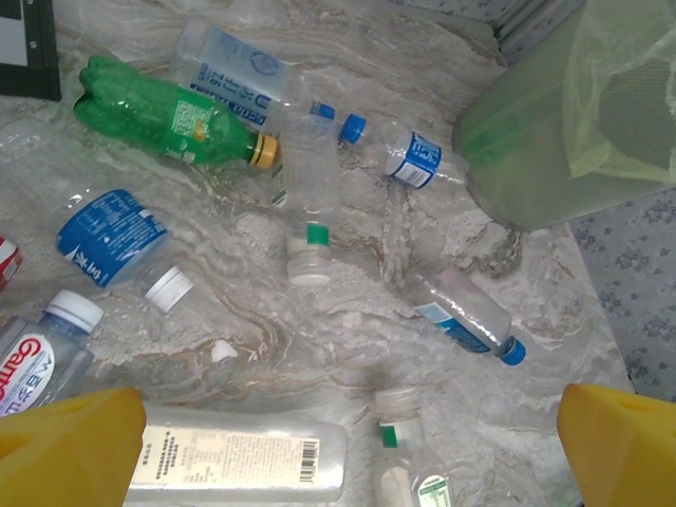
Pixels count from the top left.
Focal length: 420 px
Compare the white cap @ [69, 305] with the blue cap @ [353, 129]: which one is closer to the camera?
the white cap
Quick check: width of the white cap @ [69, 305] in m?
0.018 m
Taking depth into account, what's the distance between the white printed label @ [26, 369] and the blue cap @ [353, 129] in m?
0.359 m
What's the depth to the white printed label @ [26, 369] in m?
0.243 m
